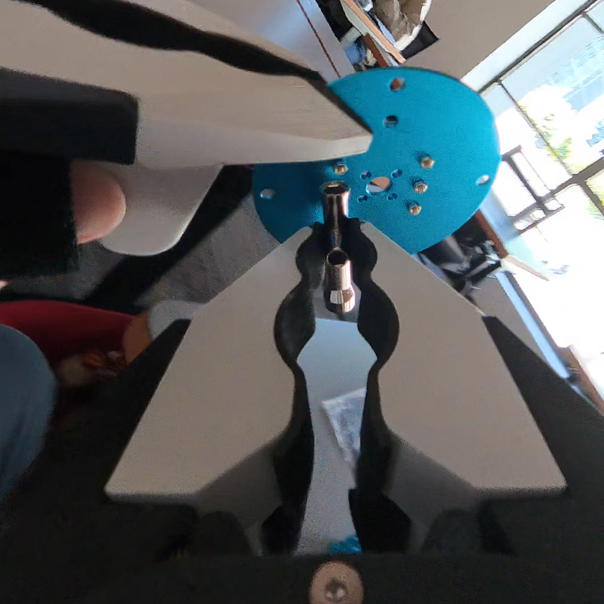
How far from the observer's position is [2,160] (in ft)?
0.310

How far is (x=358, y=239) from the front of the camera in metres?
0.121

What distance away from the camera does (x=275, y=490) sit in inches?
2.96

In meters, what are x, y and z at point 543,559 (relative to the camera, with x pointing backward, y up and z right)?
(-0.056, -0.031, 0.030)

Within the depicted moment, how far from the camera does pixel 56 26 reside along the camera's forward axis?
9.3 centimetres

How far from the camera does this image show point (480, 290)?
334.3cm

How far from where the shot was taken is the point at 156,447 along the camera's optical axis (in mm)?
74

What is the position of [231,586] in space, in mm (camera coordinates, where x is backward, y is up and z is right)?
(-54, -31, -7)

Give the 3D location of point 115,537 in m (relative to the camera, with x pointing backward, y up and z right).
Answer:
(-0.064, -0.029, -0.023)

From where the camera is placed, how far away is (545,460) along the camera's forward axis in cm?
6.6

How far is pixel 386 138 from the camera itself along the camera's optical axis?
0.430 feet

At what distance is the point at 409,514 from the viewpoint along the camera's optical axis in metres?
0.076
